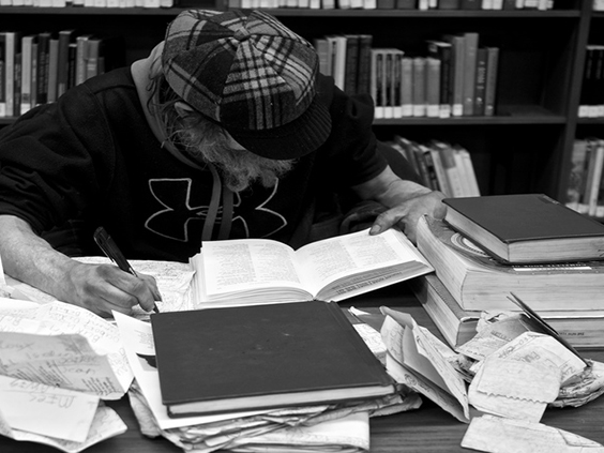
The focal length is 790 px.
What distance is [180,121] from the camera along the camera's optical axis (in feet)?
4.51

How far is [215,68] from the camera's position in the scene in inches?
48.8

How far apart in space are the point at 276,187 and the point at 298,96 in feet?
1.51

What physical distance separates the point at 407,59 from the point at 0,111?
1412mm

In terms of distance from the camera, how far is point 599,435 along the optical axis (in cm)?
94

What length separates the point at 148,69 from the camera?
5.09 ft

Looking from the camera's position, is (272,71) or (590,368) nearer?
(590,368)

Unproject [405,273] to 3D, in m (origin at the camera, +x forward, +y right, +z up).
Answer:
(1.27, 0.16, -0.07)

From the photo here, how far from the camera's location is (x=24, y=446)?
0.83 metres

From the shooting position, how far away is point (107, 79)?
1.58 m

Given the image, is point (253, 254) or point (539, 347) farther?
point (253, 254)

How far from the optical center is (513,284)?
1.12m

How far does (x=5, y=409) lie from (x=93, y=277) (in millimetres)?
333

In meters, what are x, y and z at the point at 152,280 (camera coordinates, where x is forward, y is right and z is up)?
(1.15, -0.22, -0.08)

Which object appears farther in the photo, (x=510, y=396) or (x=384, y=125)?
(x=384, y=125)

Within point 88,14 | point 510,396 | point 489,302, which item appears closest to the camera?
point 510,396

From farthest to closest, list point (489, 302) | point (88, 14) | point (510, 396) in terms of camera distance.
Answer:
point (88, 14), point (489, 302), point (510, 396)

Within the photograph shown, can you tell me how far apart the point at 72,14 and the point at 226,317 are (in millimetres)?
1936

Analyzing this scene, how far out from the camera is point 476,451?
0.89 m

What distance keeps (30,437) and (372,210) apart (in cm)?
111

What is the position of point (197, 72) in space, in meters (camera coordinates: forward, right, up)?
(1.25, -0.17, 0.25)

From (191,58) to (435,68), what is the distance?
1.69 m

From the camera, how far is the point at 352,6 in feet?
8.84
